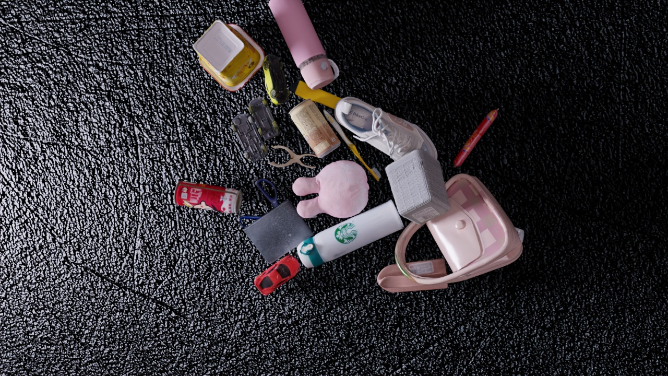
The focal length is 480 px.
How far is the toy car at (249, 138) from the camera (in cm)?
102.3
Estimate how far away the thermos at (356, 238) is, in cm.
100.6
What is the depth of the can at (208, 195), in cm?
102.4
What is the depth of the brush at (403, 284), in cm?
100.7
